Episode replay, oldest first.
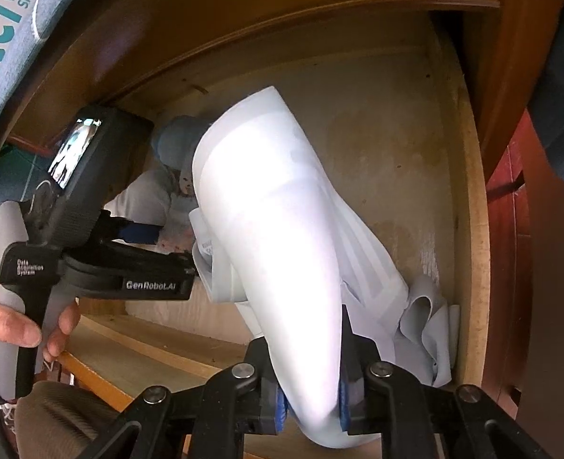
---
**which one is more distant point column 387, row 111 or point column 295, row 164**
Point column 387, row 111

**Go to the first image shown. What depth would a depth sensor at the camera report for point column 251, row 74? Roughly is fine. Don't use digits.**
Thirty centimetres

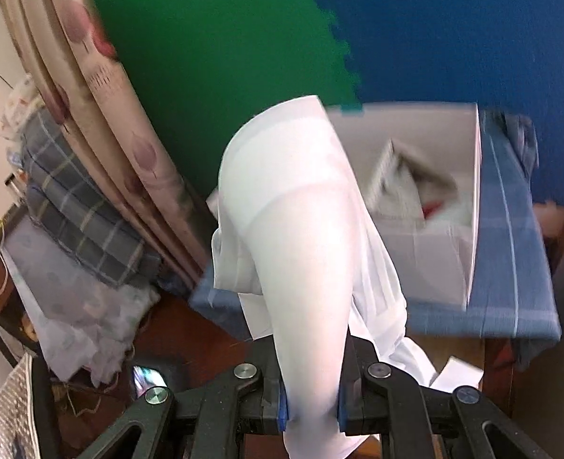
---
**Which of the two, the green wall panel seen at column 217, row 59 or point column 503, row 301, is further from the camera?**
The green wall panel seen at column 217, row 59

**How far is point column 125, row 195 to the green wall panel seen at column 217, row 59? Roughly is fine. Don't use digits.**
Fifty-two centimetres

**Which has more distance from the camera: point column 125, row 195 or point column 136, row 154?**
Point column 125, row 195

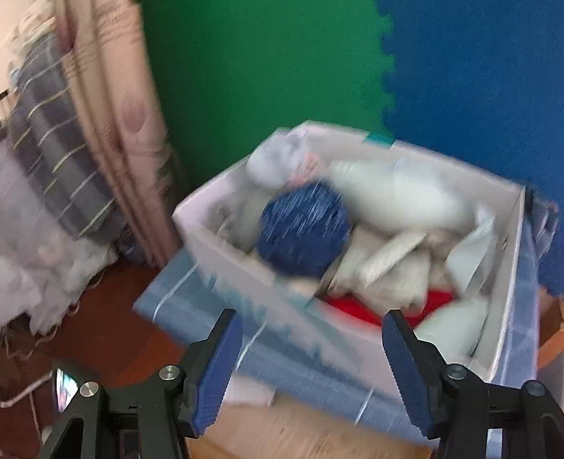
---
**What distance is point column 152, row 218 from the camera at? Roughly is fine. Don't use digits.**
Sixty-four centimetres

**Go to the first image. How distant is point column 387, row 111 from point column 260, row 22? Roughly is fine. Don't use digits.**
Sixteen centimetres

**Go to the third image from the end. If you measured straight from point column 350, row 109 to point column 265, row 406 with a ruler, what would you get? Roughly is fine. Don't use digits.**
Twenty-five centimetres

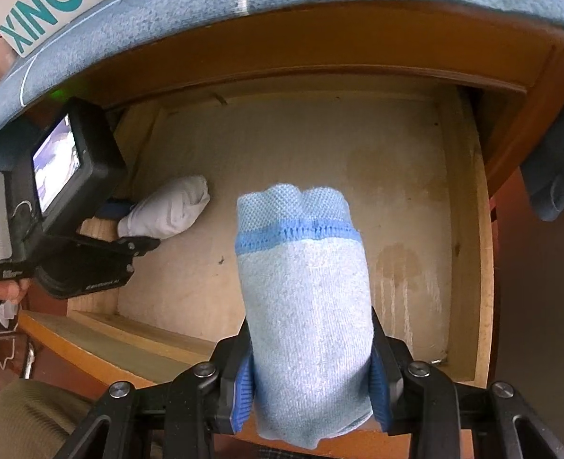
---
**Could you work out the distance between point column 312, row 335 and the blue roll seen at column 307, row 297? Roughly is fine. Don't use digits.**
One centimetre

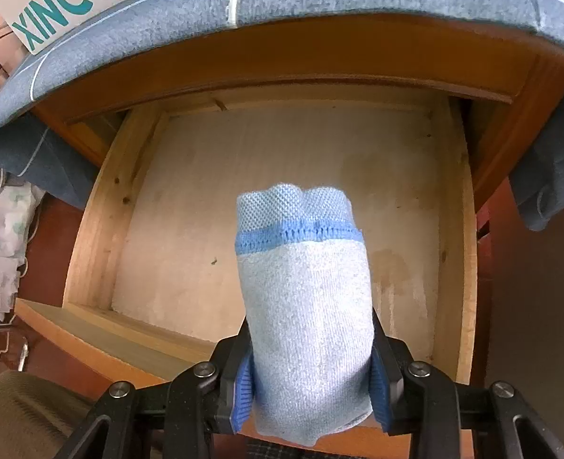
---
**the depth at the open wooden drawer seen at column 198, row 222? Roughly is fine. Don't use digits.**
Thirty-two centimetres

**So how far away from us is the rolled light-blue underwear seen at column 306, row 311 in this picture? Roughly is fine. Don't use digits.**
Eight centimetres

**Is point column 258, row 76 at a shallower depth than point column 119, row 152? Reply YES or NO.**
YES

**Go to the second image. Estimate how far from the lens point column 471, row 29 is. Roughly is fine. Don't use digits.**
Thirty-two centimetres

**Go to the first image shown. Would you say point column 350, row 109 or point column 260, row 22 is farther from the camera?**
Point column 350, row 109

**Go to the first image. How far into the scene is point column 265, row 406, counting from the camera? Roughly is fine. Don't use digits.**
Seven centimetres

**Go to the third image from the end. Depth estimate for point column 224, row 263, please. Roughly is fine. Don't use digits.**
Twenty-six centimetres

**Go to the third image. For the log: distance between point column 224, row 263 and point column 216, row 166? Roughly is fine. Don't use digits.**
Sixty-three centimetres

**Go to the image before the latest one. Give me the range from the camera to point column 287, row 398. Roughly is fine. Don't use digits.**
Eight centimetres

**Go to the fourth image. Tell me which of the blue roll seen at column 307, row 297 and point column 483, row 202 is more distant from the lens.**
Point column 483, row 202

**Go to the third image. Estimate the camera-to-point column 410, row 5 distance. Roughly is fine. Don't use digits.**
Thirty centimetres

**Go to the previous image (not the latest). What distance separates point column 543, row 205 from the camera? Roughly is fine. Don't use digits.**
Sixteen centimetres

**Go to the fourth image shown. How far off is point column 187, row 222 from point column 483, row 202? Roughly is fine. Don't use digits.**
Twenty-seven centimetres

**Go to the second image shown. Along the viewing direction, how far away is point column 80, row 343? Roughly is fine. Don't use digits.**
Eighty-three centimetres

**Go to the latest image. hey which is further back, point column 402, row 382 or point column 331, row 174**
Point column 331, row 174

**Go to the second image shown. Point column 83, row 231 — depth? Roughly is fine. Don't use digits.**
Eighty-nine centimetres

